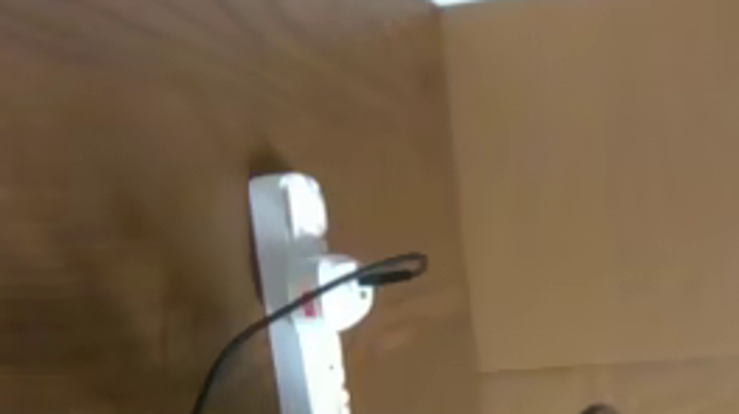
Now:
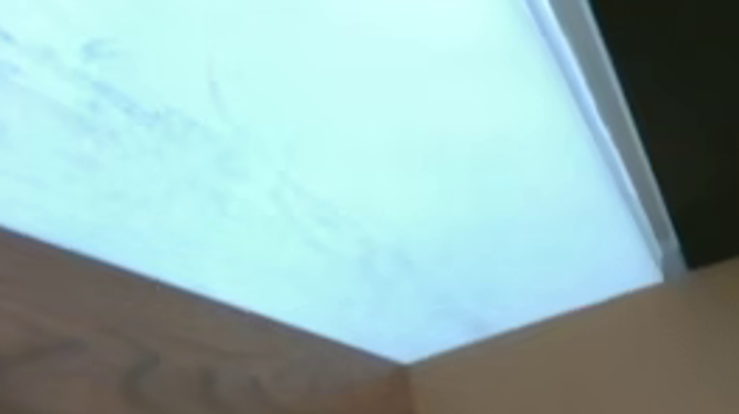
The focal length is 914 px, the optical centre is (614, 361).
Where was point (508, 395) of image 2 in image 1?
[554, 64]
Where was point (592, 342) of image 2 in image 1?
[662, 17]
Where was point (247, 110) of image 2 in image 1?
out of view
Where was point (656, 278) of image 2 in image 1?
out of view
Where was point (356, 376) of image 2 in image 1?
[384, 5]
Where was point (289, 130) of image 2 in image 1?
out of view
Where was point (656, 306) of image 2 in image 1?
out of view
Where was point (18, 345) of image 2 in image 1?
out of view
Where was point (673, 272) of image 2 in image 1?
out of view
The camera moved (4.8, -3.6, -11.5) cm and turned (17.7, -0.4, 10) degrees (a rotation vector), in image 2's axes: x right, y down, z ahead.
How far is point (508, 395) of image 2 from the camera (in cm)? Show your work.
Same point in image 1: (554, 64)
Lens distortion: small
Corrected for the turn = (554, 64) rotated by (-17.7, 0.4, -10) degrees = (539, 368)
Parallax in x = 539 - 508 = 31 px
Pixels from centre = 539 - 614 = -75 px
Depth = (focal length * move right - pixels from centre * move ahead) / parallax = (914 * 4.8 - (-75) * (-11.5)) / 31 = (4387.2 - 862.5) / 31 = 3524.7 / 31 = 113.7 cm
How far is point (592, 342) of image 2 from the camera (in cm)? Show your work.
Same point in image 1: (662, 17)
Lens distortion: small
Corrected for the turn = (662, 17) rotated by (-17.7, 0.4, -10) degrees = (632, 310)
Parallax in x = 632 - 592 = 40 px
Pixels from centre = 632 - 614 = 18 px
Depth = (focal length * move right - pixels from centre * move ahead) / parallax = (914 * 4.8 - 18 * (-11.5)) / 40 = (4387.2 - (-207)) / 40 = 4594.2 / 40 = 114.9 cm
